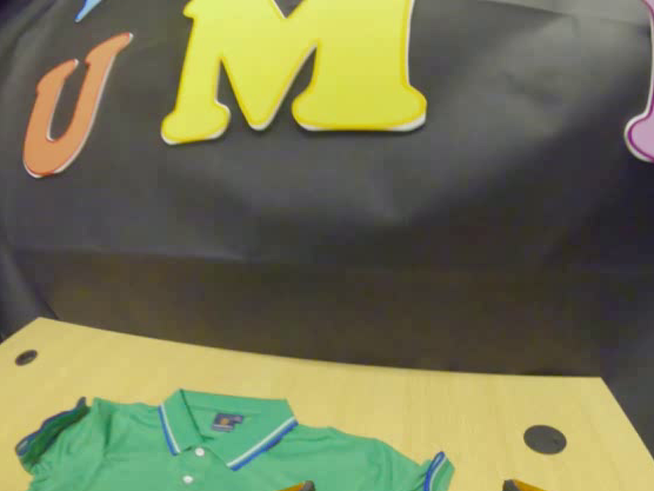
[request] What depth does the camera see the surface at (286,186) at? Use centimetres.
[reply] 44.6
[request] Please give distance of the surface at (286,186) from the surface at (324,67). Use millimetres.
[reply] 168
